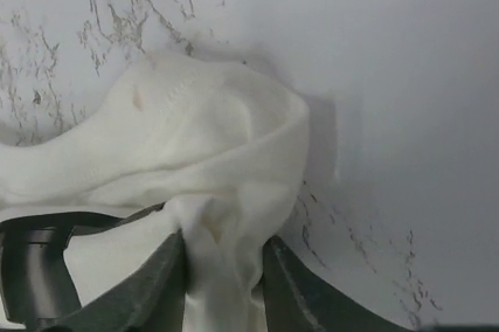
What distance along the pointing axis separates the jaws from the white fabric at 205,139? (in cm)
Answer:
2.5 cm along the approach axis.
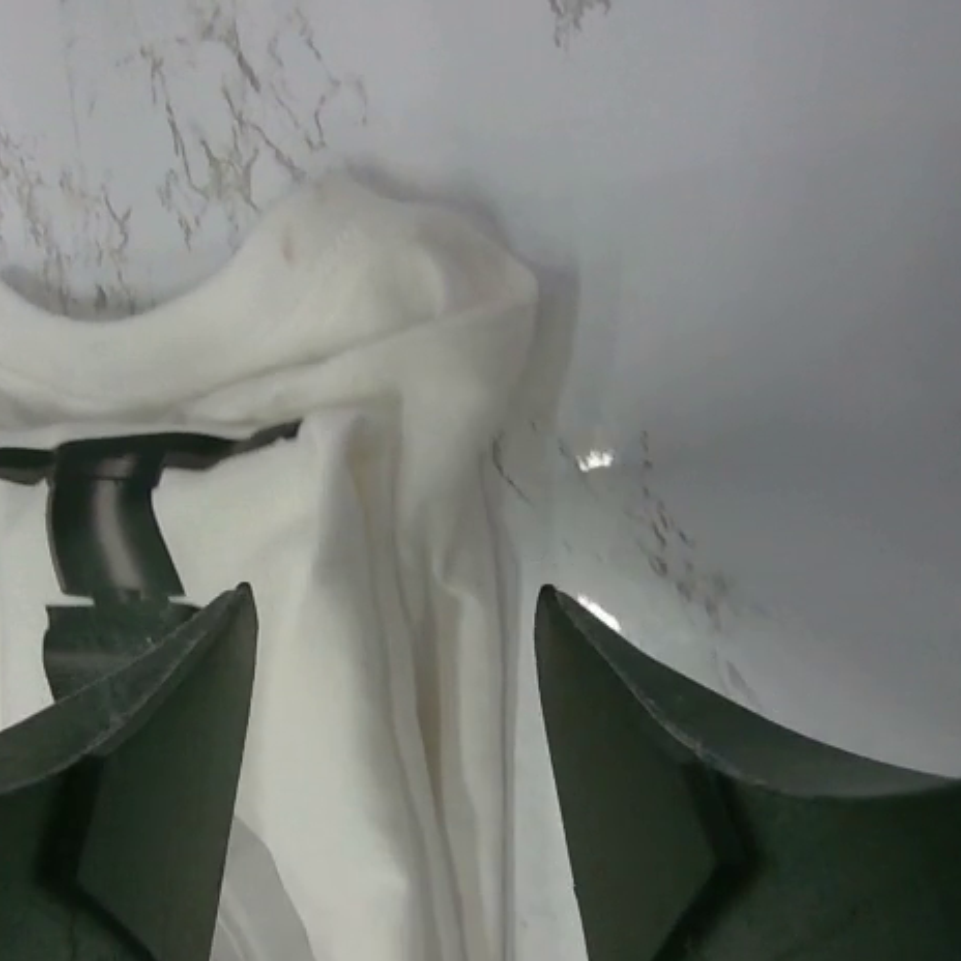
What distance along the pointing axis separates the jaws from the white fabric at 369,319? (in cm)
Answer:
5.9 cm along the approach axis.
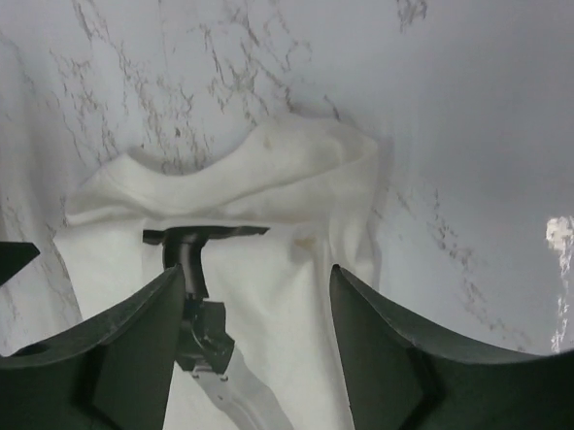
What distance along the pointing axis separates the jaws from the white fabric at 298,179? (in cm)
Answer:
6.9 cm along the approach axis.
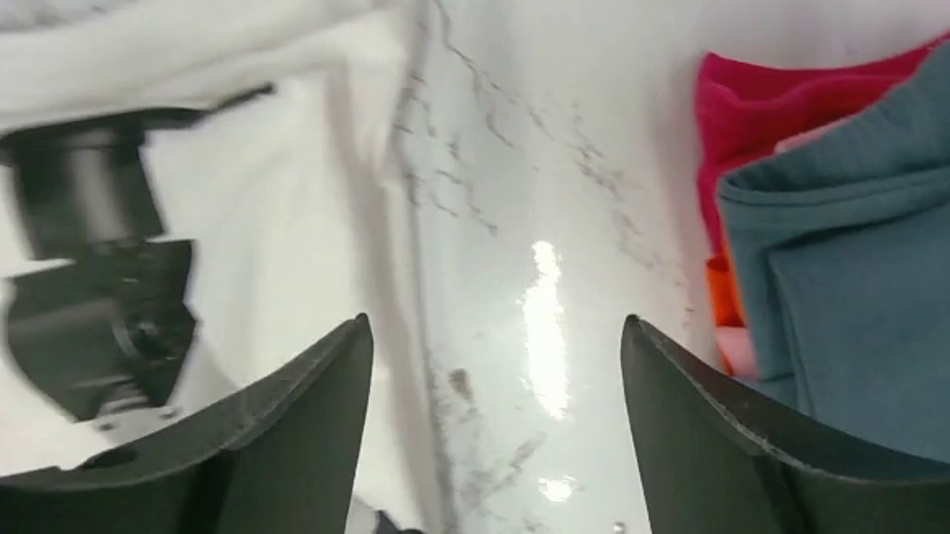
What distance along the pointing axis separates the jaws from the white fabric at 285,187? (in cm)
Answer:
8.1 cm along the approach axis.
